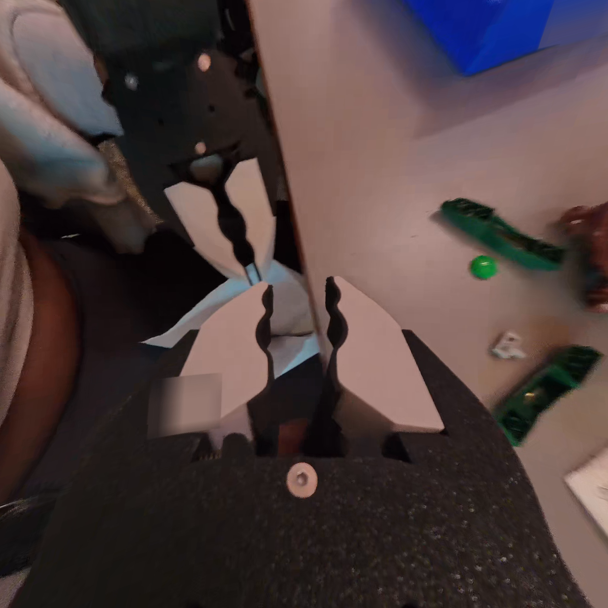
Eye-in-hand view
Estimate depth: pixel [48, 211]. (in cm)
Approximately 25.6 centimetres.

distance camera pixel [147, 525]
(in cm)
Approximately 4.3 centimetres.

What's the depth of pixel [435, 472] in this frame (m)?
Approximately 0.054 metres.

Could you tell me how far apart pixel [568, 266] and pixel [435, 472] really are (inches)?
Approximately 8.1 inches.

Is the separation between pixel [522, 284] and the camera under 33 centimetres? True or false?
True.

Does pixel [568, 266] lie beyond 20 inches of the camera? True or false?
False.

